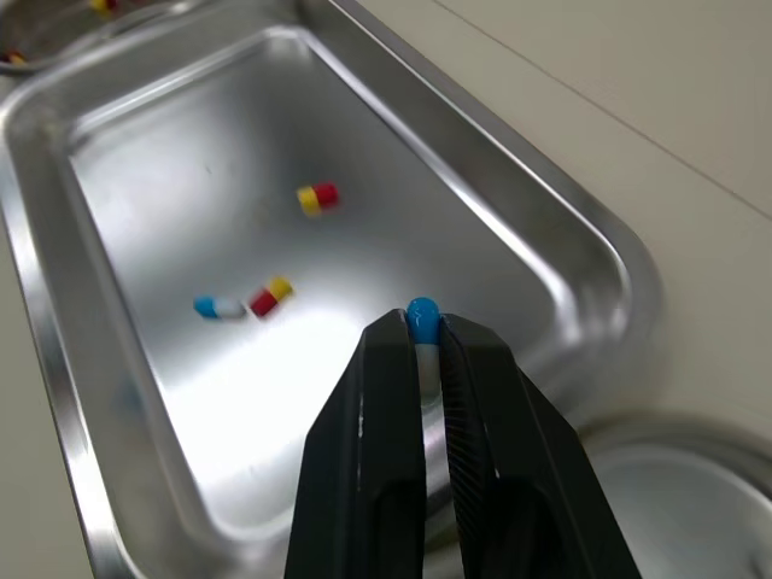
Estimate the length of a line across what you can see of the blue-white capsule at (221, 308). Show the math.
Physical size ≈ 2.3 cm
Edge pixels: (194, 308), (245, 308)
Size in the image = 245 - 194 = 51 px
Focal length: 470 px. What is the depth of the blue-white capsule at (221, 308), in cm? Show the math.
Distance from the camera = focal length × physical size / size in the image = 470 × 2.3 / 51 = 21.2 cm
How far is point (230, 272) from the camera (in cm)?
21.9
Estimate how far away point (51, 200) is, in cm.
23.9
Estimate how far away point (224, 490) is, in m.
0.171
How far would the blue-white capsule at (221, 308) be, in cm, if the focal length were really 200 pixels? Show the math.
Distance from the camera = focal length × physical size / size in the image = 200 × 2.3 / 51 = 9.0 cm
